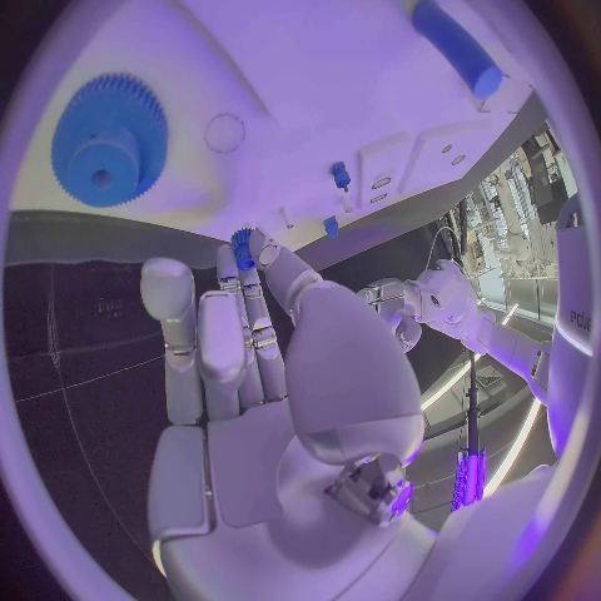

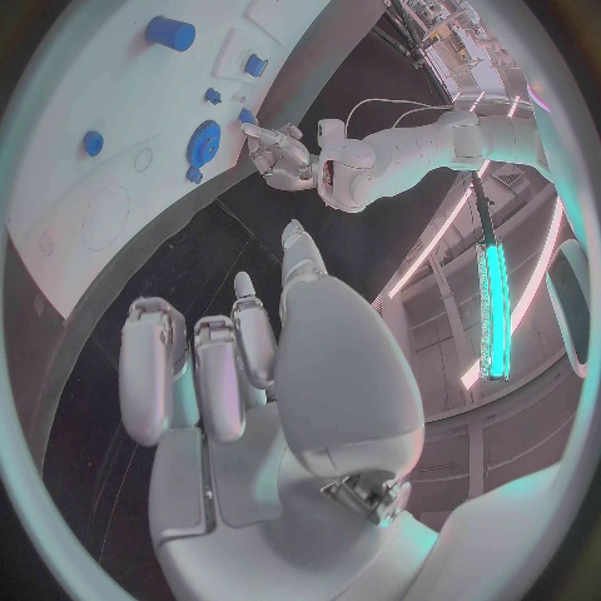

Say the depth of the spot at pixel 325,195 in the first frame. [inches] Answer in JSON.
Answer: {"result_in": 7.1}
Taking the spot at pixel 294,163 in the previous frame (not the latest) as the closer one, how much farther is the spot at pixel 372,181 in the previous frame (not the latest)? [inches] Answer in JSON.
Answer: {"result_in": 1.5}
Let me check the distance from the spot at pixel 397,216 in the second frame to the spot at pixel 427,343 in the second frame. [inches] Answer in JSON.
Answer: {"result_in": 82.5}
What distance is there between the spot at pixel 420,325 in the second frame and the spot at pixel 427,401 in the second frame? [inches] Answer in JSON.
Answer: {"result_in": 39.1}
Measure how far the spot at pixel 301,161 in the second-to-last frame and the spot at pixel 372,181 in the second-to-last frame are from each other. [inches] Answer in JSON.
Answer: {"result_in": 3.6}
